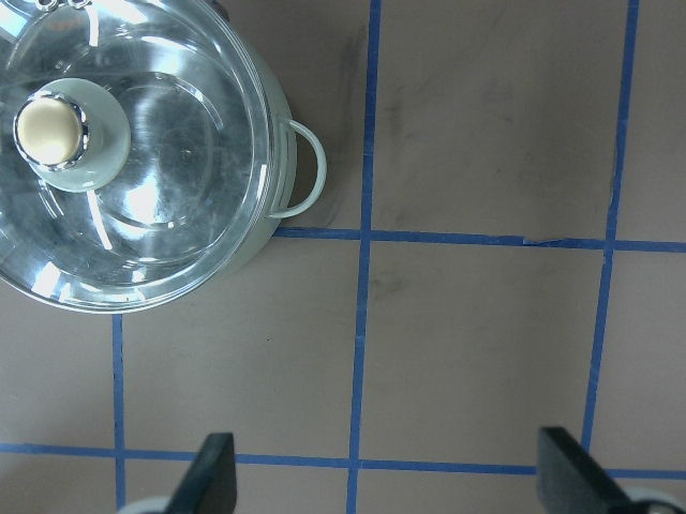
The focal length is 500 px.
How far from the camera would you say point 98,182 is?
31.0 centimetres

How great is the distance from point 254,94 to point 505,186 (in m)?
0.26

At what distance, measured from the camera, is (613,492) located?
11.0cm

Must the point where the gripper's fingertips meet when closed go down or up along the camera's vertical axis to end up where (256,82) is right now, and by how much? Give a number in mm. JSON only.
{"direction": "up", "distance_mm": 175}

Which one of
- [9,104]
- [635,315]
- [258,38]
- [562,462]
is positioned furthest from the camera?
[635,315]

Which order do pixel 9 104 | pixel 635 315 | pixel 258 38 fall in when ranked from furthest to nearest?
pixel 635 315, pixel 258 38, pixel 9 104

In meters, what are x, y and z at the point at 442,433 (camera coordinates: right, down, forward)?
(0.095, 0.184, 0.508)

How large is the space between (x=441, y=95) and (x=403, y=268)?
0.545 feet

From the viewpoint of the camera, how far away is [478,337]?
0.49 metres

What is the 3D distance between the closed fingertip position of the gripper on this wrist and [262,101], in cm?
25.0

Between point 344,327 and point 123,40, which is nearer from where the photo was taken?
point 123,40

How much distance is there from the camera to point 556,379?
498 millimetres

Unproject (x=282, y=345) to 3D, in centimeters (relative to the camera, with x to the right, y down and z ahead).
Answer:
(-6.7, 9.2, 49.7)

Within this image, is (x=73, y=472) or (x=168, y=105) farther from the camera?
(x=73, y=472)

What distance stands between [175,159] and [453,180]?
9.86 inches

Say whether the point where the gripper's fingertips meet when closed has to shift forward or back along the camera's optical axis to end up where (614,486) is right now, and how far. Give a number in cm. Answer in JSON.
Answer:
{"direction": "back", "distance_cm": 4.8}

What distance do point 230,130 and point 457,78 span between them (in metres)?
0.21

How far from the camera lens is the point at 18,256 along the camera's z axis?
359 mm

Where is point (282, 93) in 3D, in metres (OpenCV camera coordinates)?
(-0.056, -0.134, 0.415)

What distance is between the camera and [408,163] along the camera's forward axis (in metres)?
0.47

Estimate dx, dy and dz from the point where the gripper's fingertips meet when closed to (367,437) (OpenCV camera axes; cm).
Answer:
(0.7, 12.9, 35.0)

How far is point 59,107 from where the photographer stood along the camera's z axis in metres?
0.28

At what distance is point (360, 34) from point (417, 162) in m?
0.13

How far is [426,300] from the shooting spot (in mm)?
489

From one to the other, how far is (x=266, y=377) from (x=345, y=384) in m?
0.08

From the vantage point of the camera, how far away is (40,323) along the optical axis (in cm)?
49.6

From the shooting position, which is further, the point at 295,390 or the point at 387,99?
the point at 295,390
